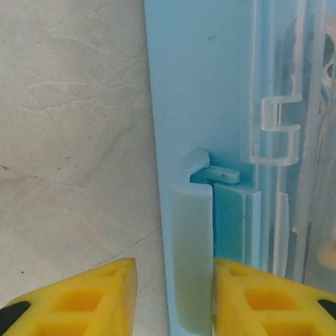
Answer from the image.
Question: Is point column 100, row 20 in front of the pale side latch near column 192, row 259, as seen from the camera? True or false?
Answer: false

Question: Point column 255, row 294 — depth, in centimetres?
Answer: 6.9 centimetres

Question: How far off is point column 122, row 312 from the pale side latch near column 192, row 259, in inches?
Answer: 0.9 inches

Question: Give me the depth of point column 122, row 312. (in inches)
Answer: 2.7 inches

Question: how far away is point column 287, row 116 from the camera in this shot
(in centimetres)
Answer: 8.2 centimetres

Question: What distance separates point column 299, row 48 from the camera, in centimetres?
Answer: 8.0 centimetres

